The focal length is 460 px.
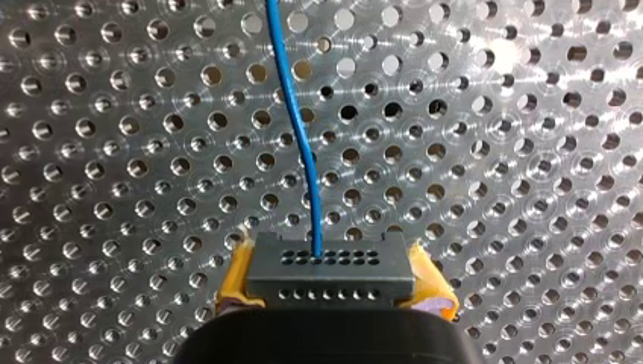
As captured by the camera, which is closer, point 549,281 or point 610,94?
point 610,94

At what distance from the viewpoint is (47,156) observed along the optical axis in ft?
0.701

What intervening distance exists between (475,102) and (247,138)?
10.7cm

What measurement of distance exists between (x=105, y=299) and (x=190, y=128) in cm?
10.3

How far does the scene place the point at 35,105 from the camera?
206 mm

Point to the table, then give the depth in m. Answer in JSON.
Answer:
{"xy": [114, 152], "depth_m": 0.213}

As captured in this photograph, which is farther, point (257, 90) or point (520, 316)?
point (520, 316)

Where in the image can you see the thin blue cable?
(299, 137)

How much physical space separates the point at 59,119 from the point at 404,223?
0.167 metres

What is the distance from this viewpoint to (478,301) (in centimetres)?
24.0

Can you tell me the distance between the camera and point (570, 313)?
241 mm

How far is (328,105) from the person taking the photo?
207mm

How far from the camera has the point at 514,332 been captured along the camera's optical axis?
9.70 inches

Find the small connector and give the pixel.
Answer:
(331,266)

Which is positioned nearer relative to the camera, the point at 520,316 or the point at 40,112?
the point at 40,112

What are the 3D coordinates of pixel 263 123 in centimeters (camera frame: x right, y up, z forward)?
(-2.8, 3.4, 21.5)

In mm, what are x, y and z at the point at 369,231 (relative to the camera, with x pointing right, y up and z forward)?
(23, -18, 226)

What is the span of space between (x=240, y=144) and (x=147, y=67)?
52mm

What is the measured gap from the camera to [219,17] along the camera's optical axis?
0.195m

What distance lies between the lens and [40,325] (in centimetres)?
24.1
